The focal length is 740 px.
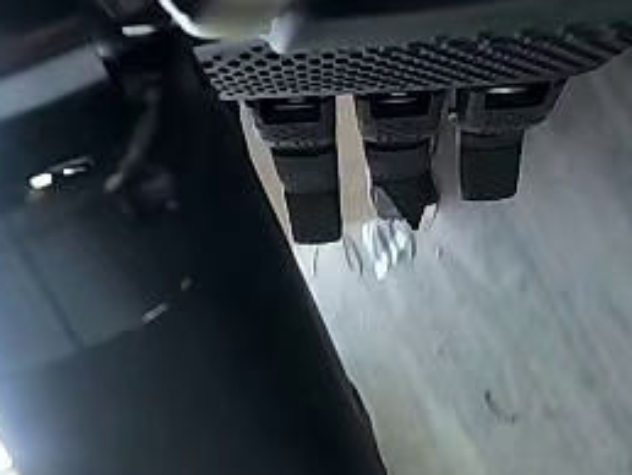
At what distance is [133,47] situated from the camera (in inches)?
2.27

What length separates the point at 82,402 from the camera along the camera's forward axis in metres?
0.062

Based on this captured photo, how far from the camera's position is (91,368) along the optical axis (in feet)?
0.201

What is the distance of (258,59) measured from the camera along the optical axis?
0.083 m

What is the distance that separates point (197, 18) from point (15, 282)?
2.5 cm

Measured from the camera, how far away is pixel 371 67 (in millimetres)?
88

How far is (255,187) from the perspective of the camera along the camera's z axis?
0.224 feet

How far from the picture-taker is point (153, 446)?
64mm

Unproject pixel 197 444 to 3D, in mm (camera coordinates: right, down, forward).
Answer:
(-10, 18, 64)

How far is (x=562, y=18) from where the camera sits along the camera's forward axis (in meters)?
0.059

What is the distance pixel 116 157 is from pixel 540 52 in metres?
0.047

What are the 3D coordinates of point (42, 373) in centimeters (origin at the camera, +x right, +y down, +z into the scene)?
(-2.3, 1.1, 6.1)

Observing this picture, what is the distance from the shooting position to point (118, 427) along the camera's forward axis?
0.063m

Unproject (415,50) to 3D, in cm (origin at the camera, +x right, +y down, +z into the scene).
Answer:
(1.0, -2.0, 7.9)
